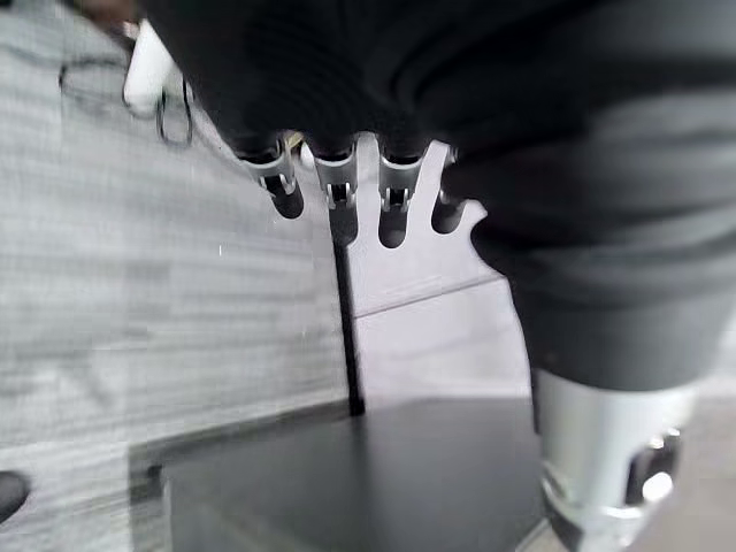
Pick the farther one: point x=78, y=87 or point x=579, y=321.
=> I think point x=78, y=87.
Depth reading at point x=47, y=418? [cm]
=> The camera is 50.6 centimeters from point x=47, y=418.
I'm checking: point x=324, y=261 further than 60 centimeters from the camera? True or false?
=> true
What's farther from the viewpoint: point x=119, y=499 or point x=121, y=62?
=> Looks like point x=121, y=62.
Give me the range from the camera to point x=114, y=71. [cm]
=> 63.2 centimeters or so.
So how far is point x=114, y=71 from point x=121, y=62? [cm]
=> About 2.4 centimeters, straight-line.
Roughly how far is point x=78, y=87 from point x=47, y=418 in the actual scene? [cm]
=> They're about 53.3 centimeters apart.
